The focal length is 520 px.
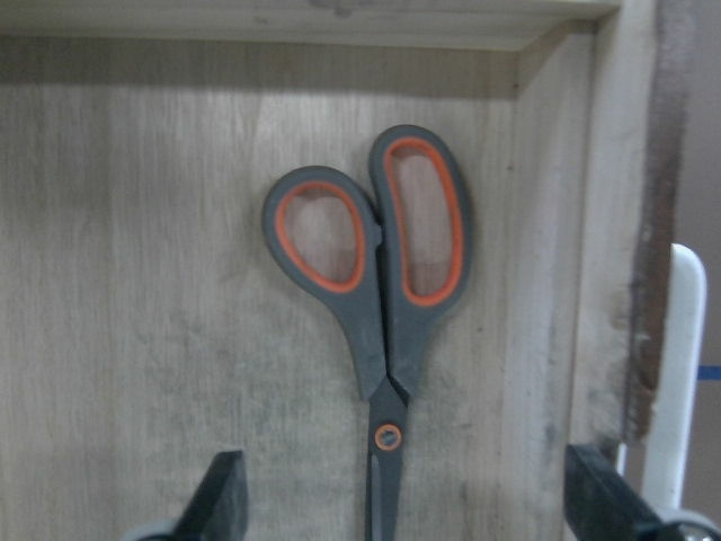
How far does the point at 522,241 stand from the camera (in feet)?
0.664

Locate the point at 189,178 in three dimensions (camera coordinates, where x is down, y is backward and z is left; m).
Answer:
(-0.034, -0.192, 0.063)

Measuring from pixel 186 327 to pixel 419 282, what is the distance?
0.301 feet

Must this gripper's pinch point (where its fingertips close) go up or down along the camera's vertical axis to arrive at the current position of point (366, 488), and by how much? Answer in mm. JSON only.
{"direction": "down", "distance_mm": 32}

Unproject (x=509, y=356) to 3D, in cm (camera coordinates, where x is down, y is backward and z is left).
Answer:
(3.5, -21.5, -6.1)

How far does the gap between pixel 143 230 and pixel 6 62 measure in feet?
0.238

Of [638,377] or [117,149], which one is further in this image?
[117,149]

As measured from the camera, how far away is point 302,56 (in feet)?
0.618

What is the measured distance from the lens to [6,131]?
183mm

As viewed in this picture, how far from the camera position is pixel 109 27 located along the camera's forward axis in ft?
0.559

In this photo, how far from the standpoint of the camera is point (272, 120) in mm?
192

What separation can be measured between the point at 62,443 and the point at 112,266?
0.072 metres

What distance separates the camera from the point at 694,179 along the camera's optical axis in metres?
0.325

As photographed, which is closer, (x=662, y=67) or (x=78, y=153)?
(x=662, y=67)

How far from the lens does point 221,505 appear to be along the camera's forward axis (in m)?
0.122

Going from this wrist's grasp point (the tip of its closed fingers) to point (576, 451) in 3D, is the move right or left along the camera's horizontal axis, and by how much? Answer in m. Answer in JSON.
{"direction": "right", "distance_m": 0.044}

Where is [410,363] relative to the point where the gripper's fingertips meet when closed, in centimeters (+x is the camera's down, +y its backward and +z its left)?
(-2.2, -4.4, -0.7)

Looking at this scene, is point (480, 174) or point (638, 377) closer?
point (638, 377)

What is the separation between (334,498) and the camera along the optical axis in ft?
0.708

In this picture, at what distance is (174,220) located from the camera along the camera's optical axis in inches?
7.62

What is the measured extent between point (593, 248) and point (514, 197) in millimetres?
45

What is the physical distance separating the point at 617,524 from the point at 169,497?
0.166 metres

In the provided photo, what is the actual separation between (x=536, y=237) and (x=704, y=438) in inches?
10.17

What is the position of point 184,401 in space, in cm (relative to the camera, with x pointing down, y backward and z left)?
(5.0, -20.3, 6.9)

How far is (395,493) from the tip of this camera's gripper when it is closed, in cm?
6.4
